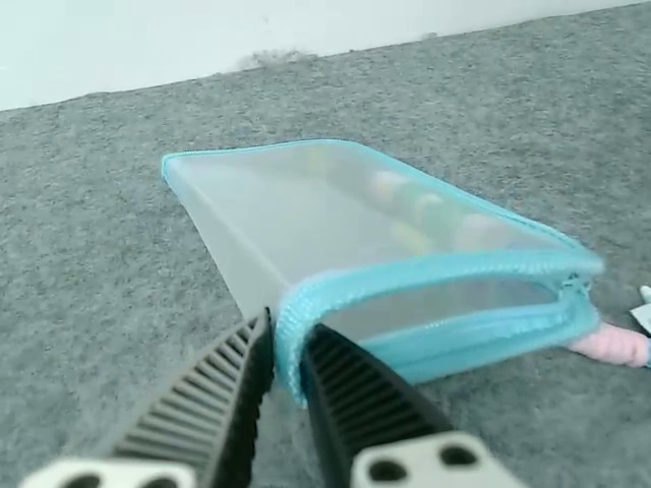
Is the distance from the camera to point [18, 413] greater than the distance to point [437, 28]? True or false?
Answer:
False
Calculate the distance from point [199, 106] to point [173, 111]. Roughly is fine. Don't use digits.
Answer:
Twenty-two millimetres
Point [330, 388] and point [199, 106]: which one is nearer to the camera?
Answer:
Point [330, 388]
